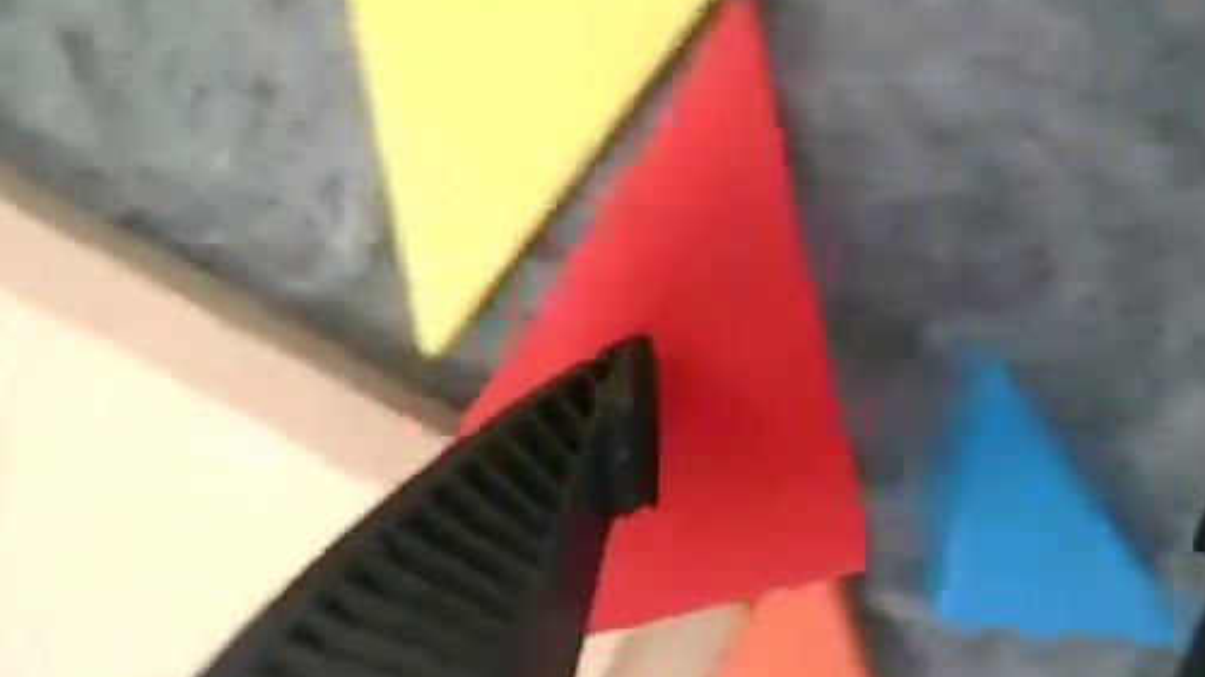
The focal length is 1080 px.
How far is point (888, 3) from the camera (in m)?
0.13
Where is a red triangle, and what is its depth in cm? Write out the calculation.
Location: (692, 263)
Edge pixels: (516, 345), (810, 283)
Apparent span = sqrt((810 - 516)^2 + (345 - 283)^2) = 300 px
Real span ≈ 3.6 cm
Distance from the camera = focal length * real span / apparent span = 1080 * 3.6 / 300 = 13.0 cm
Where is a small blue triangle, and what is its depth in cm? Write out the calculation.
Location: (1030, 555)
Edge pixels: (930, 604), (1090, 491)
Apparent span = sqrt((1090 - 930)^2 + (604 - 491)^2) = 196 px
Real span ≈ 2.4 cm
Distance from the camera = focal length * real span / apparent span = 1080 * 2.4 / 196 = 13.2 cm
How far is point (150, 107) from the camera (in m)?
0.13
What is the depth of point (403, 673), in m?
0.08
